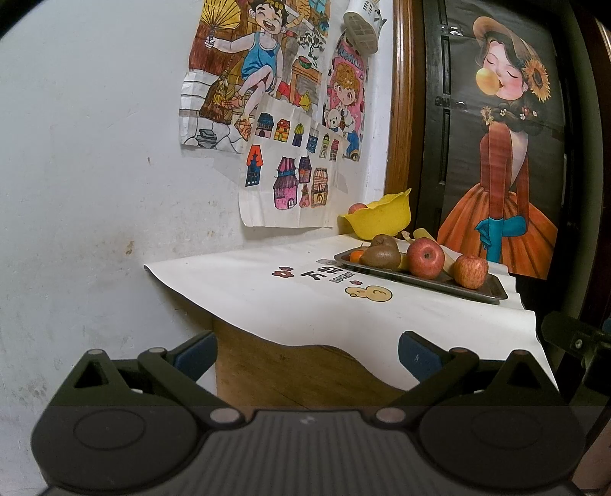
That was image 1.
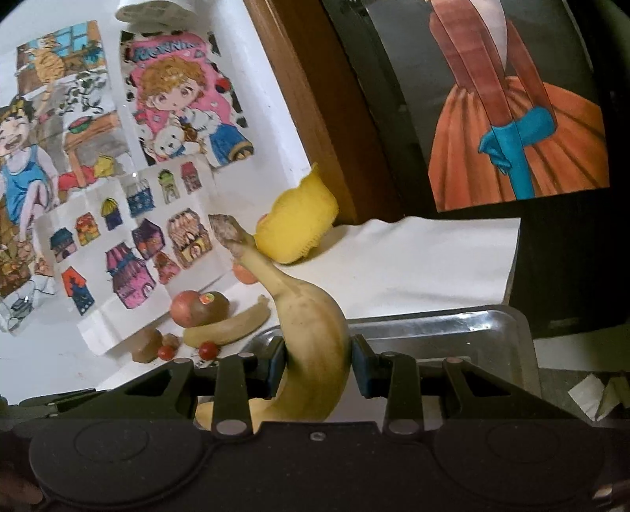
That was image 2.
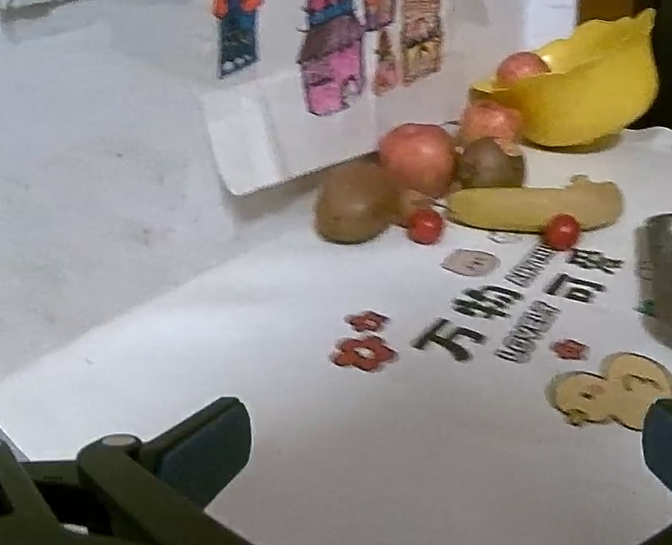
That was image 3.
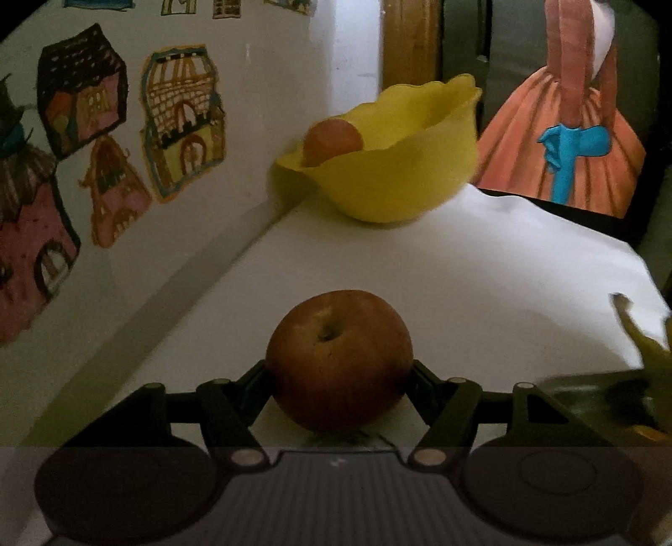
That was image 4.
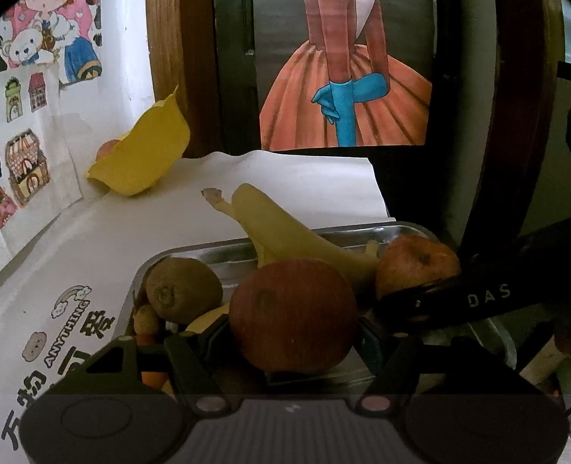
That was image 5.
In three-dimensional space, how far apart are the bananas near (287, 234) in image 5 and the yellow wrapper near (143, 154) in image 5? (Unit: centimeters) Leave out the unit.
29.1
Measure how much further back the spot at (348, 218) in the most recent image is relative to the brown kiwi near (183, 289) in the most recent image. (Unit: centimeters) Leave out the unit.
15.9
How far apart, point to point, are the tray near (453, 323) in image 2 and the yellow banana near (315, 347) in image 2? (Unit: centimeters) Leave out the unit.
18.2
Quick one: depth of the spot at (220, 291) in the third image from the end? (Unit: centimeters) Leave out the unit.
36.4
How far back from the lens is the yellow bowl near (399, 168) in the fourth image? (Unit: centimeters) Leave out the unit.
22.8
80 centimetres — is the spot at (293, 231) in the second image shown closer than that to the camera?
yes
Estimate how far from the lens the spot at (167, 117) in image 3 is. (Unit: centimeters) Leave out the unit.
34.1
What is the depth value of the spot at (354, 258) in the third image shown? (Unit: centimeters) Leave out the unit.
40.3
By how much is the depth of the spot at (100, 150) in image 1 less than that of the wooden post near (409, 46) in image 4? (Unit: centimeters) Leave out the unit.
7.3
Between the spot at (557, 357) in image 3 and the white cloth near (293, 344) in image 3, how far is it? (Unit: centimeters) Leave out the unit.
13.4
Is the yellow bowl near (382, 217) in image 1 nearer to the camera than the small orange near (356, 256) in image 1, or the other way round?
small orange
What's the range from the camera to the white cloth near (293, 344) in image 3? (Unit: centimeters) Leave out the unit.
31.4
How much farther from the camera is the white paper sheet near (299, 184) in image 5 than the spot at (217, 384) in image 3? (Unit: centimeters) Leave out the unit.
14.0
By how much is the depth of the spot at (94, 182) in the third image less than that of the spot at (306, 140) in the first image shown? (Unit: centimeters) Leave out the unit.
28.0
